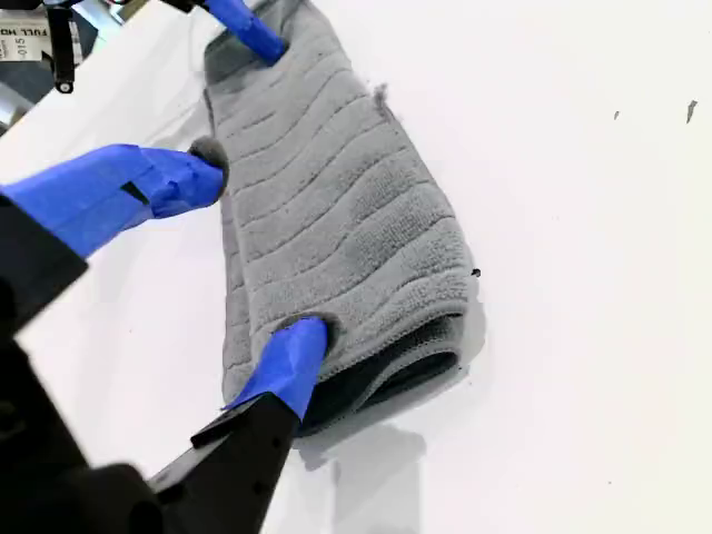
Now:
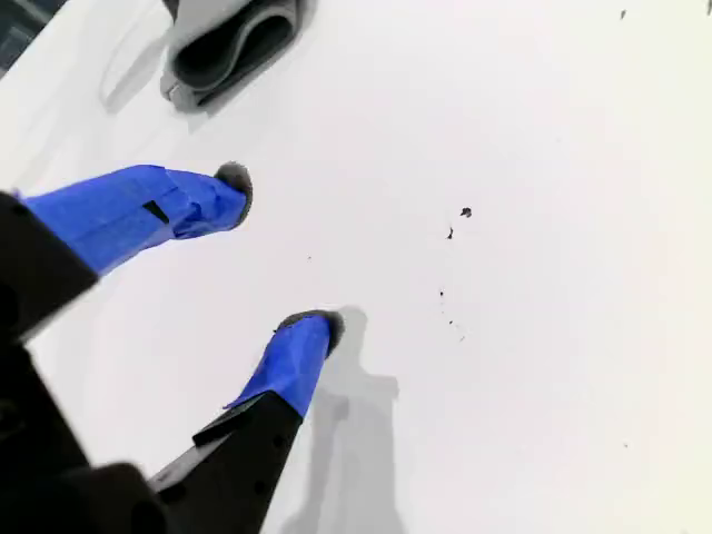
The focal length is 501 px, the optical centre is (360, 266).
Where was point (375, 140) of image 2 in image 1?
hidden
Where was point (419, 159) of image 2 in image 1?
hidden
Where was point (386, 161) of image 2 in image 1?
hidden
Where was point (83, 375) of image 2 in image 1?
[106, 396]
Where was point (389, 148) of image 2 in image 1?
hidden
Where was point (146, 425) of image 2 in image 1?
[169, 444]
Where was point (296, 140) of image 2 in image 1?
hidden
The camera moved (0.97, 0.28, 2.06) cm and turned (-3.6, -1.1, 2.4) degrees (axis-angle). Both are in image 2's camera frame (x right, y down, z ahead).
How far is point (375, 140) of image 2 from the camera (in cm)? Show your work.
In image 1: hidden, so can't triangulate
Depth: about 17.3 cm
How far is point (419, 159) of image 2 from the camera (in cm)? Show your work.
In image 1: hidden, so can't triangulate
Depth: about 15.8 cm
